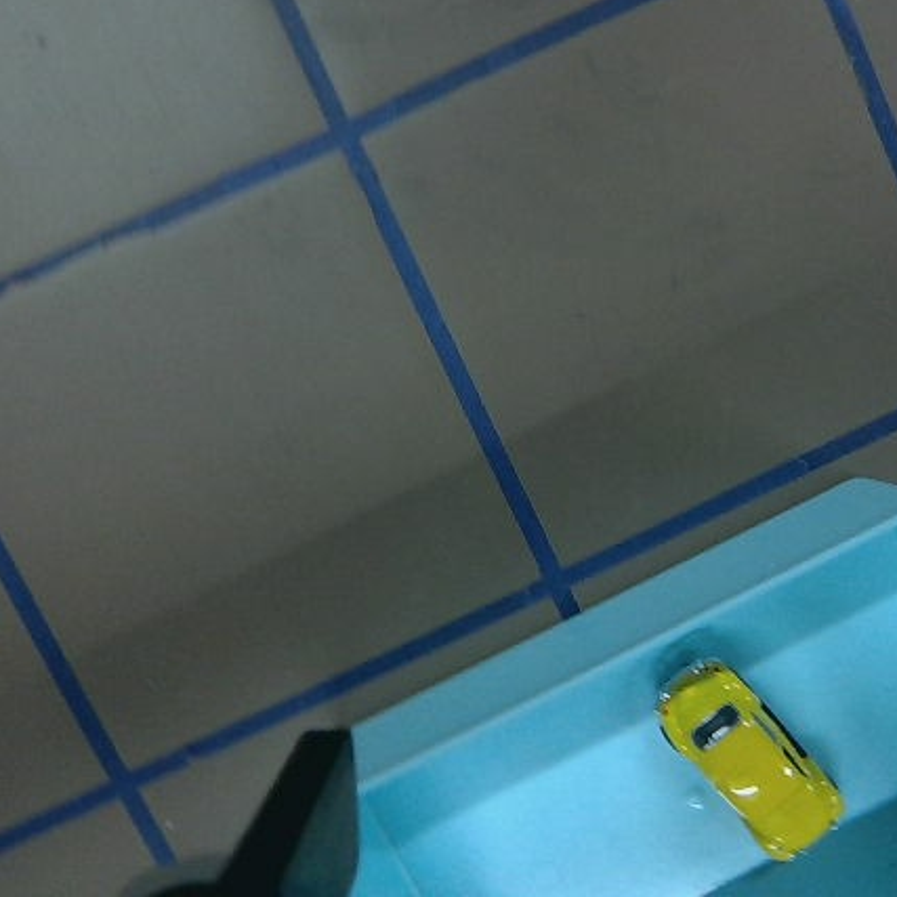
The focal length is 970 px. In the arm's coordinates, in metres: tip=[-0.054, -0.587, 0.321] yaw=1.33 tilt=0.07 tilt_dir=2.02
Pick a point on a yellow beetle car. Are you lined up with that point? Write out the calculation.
Yellow beetle car: pixel (721, 727)
Spot straight below the gripper: (566, 479)
Gap right in the image: about 0.070 m
Gap up in the image: about -0.114 m
Image right, in the arm's axes = (cos(yaw), sin(yaw)) = (cos(1.33), sin(1.33)) = (0.238, 0.971)
Image up, in the arm's axes = (-sin(yaw), cos(yaw)) = (-0.971, 0.238)
Move = gap right * image right + gap up * image up = 0.070 * (0.238, 0.971) + (-0.114) * (-0.971, 0.238) = (0.127, 0.041) m
Target = tip + move = (-0.054, -0.587) + (0.127, 0.041) = (0.073, -0.546) m
Distance to move = sqrt(0.127^2 + 0.041^2) = 0.133 m
Lined up (within 0.02 m)? 0.133 >= 0.02, so no
